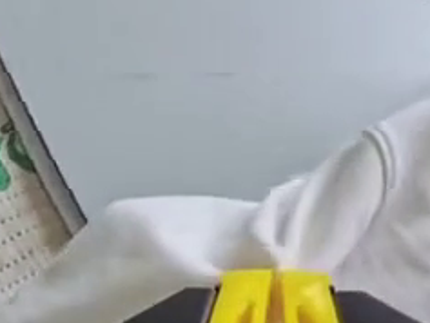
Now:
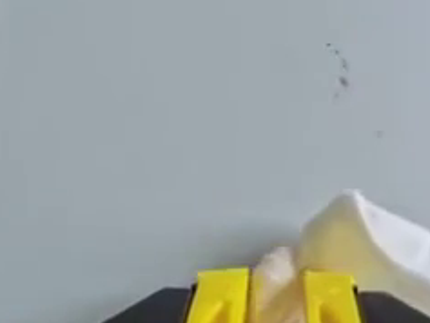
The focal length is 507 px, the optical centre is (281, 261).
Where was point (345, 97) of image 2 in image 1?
out of view
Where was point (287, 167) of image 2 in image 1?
[176, 23]
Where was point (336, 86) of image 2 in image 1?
out of view
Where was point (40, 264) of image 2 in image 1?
[59, 74]
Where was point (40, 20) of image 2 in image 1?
out of view
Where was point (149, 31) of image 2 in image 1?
out of view
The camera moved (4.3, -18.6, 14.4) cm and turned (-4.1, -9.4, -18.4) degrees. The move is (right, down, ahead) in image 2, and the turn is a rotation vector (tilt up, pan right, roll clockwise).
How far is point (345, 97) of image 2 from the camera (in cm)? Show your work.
In image 1: out of view, so can't triangulate
Estimated depth ≈ 26.2 cm
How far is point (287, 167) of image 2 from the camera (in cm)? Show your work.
In image 1: (176, 23)
Lens distortion: too large to triangulate
Estimated depth ≈ 23.0 cm
